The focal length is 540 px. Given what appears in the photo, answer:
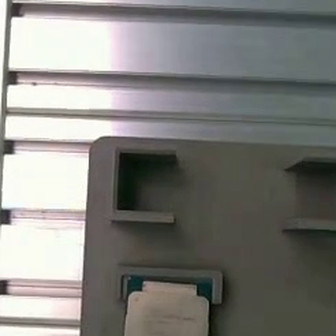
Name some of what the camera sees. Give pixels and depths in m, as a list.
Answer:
- cpu [167, 329]: 0.278 m

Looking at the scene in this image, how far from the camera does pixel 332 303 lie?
296 millimetres

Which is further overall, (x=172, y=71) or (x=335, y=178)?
(x=172, y=71)

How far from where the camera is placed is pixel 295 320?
0.29 metres

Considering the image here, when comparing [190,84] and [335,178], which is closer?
[335,178]

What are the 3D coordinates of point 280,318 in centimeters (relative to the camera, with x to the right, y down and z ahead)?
(6.2, 8.3, 29.5)

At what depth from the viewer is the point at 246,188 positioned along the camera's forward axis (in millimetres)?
302

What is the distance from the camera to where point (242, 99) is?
31.6 centimetres

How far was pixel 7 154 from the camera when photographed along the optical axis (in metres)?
0.31

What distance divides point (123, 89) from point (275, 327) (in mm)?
158

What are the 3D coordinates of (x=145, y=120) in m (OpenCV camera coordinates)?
(-0.013, -0.027, 0.314)

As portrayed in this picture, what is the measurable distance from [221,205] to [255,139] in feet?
0.14

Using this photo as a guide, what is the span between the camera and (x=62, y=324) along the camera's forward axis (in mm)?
299

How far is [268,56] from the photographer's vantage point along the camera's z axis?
319 millimetres

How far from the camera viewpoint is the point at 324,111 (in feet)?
1.04

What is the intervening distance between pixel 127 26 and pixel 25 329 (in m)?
0.18

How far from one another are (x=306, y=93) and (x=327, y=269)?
101 millimetres
